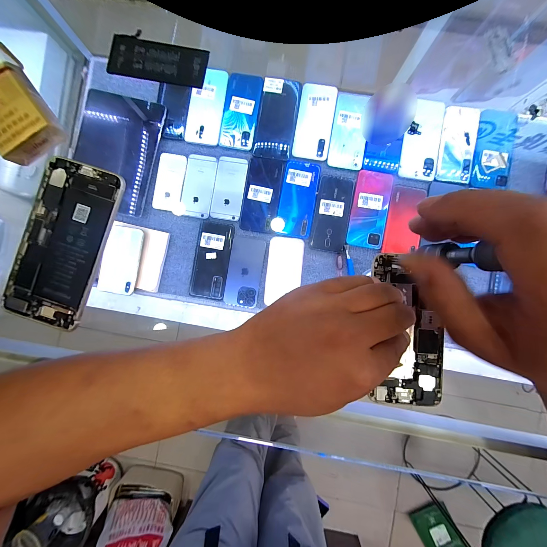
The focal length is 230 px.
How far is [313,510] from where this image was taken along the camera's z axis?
25.44 inches

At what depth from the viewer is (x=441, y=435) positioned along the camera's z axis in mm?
235

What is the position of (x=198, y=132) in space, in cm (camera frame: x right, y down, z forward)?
(-16.1, -30.5, 49.5)

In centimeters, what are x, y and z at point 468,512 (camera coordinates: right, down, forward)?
(80.8, 99.0, 95.1)

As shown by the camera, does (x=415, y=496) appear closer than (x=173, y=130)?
No

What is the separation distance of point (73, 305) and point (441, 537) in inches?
68.14

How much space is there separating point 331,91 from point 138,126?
1.971 feet

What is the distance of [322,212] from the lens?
483 millimetres

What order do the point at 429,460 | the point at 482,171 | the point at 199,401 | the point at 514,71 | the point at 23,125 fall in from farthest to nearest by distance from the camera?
the point at 514,71 > the point at 429,460 > the point at 482,171 > the point at 23,125 > the point at 199,401

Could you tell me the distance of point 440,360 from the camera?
0.21 meters

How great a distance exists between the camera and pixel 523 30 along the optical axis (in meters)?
1.01

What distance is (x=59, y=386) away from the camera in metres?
0.16

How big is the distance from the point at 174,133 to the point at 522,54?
5.490ft

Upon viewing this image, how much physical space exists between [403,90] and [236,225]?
156.9 centimetres

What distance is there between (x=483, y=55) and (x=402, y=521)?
7.489 ft

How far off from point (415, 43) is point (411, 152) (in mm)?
1259

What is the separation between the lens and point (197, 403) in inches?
6.21

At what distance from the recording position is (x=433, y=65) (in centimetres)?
123.4

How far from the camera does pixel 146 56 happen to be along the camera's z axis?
22.2 centimetres

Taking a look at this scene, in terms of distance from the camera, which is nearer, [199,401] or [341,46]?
[199,401]

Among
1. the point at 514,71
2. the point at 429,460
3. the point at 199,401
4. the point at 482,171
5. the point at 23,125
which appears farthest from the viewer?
the point at 514,71

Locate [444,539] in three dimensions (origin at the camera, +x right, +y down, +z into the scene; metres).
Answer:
(0.781, 1.216, 1.048)

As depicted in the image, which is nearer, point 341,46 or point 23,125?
point 23,125
